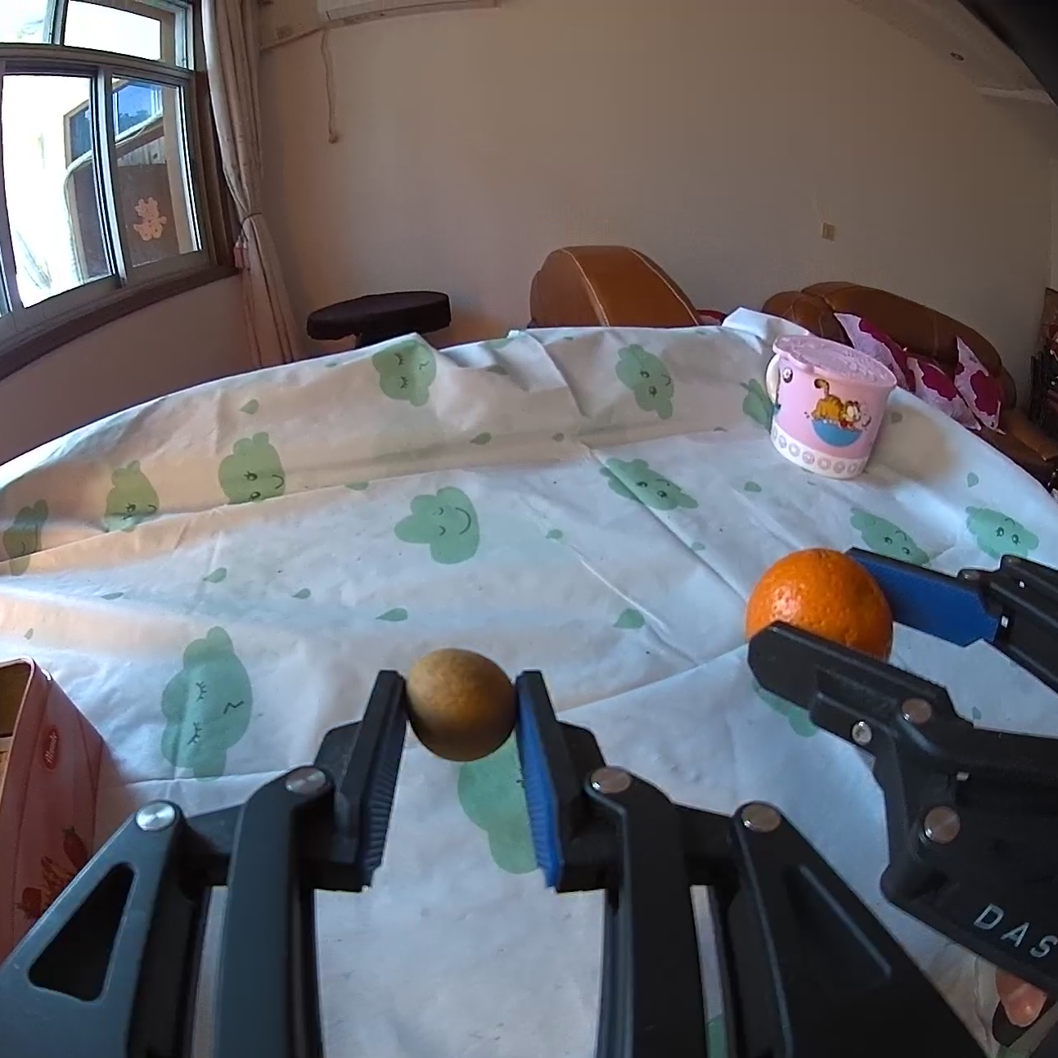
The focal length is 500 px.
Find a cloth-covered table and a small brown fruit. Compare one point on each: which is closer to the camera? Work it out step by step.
Cloth-covered table: at (326, 574), depth ≈ 23.8 cm
Small brown fruit: at (461, 714), depth ≈ 10.3 cm
Depths: 10.3 < 23.8
Closer to the camera: small brown fruit
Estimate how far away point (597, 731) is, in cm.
16.0
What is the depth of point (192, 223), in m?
1.540
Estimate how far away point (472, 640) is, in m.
0.197
